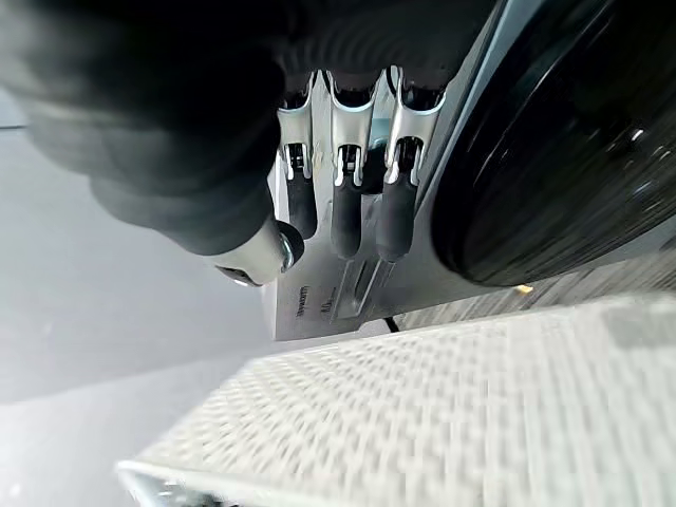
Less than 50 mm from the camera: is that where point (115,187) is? no
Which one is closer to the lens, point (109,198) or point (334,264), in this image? point (109,198)
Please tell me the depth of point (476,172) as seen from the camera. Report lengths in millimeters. 299
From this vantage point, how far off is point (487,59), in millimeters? 226
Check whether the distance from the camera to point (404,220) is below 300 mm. yes
